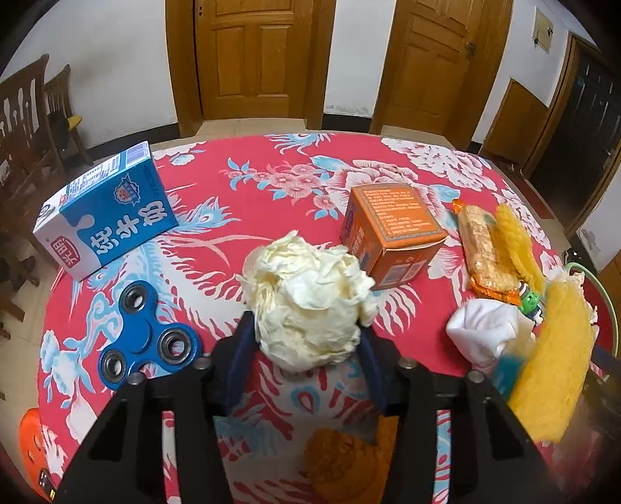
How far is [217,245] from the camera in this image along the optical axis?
0.158m

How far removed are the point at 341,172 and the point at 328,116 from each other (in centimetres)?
147.6

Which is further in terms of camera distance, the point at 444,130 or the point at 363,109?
the point at 444,130

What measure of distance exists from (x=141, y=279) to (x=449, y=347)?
208mm

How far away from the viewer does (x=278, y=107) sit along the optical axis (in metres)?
1.494

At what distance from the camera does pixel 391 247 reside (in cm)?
11.1

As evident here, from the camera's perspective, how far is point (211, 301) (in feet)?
0.436

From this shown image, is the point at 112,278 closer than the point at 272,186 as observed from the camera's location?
Yes

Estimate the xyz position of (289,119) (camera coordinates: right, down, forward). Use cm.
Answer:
(-13.5, -100.8, 155.6)

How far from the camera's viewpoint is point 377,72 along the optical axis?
1143 mm

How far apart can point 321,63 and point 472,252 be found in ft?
4.885

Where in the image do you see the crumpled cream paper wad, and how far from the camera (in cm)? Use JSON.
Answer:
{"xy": [306, 302], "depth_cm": 8.9}

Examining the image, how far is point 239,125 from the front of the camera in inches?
57.87

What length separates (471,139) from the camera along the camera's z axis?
155.5 centimetres

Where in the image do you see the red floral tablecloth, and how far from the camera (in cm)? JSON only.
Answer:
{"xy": [271, 186], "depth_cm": 19.9}

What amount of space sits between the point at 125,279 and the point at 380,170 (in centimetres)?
25.1

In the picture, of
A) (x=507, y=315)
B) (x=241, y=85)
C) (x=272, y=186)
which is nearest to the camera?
(x=507, y=315)

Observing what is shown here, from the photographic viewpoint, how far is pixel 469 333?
97 millimetres

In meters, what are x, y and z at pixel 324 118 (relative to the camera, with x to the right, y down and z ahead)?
(0.115, -0.934, 1.425)
